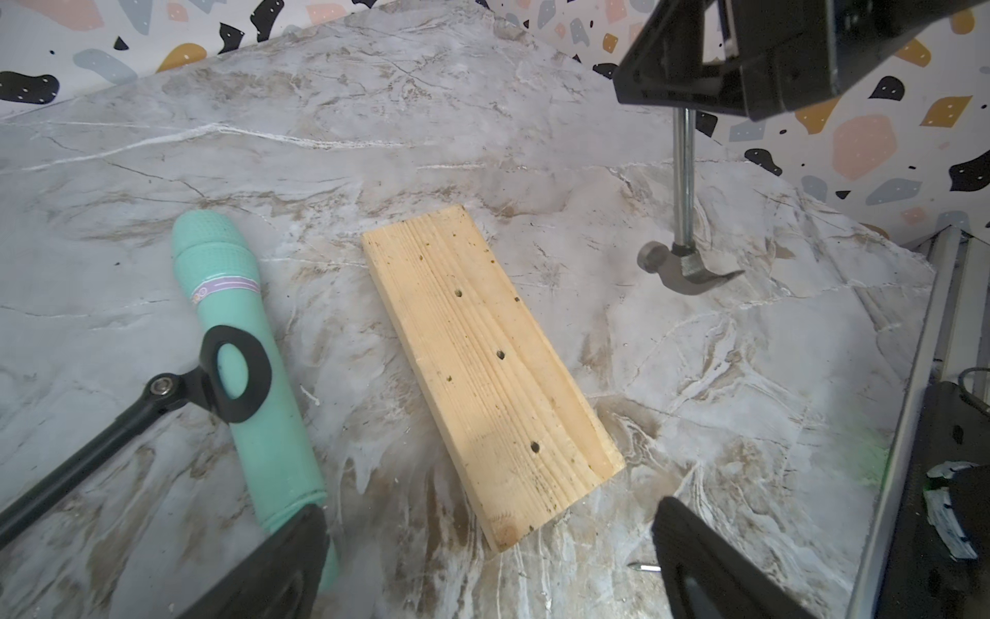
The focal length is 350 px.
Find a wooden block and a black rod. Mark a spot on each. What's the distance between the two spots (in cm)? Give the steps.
Wooden block: at (488, 370), depth ≈ 19.9 cm
Black rod: at (81, 455), depth ≈ 16.4 cm
Offset in the image plane ≈ 19.6 cm
Depth offset = 19.9 - 16.4 = 3.5 cm
Straight-line distance = √(offset in the image plane² + depth offset²) = √(19.6² + 3.5²) = 19.9 cm
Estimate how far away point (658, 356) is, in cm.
26.0
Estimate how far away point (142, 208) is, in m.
0.279
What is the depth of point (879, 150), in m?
0.362
